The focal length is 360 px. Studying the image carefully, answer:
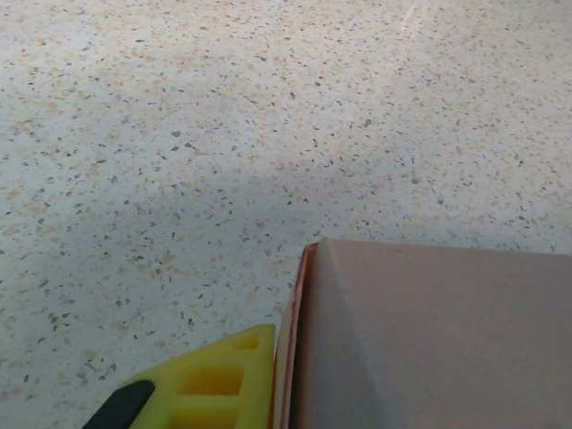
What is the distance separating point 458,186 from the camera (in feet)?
0.678

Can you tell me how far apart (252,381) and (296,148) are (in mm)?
145

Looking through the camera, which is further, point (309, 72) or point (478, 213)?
point (309, 72)

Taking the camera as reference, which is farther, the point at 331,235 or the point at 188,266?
the point at 331,235

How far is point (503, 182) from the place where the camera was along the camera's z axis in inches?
8.53

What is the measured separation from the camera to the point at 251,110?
0.199 m

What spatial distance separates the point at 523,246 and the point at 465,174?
5.0 cm

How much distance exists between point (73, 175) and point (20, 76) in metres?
0.066

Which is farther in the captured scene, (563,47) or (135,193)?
(563,47)

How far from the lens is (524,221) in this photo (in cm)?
20.6

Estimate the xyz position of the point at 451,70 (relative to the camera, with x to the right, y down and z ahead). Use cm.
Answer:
(11.7, -10.2, 25.6)

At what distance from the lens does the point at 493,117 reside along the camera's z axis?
0.242 meters

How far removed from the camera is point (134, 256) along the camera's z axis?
14.9 cm

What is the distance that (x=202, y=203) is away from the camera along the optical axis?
0.548 ft

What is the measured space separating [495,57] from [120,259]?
29.7cm

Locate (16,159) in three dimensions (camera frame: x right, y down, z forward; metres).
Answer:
(-0.119, -0.025, 0.157)

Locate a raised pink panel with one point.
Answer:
(430, 341)

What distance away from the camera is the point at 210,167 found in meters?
0.177
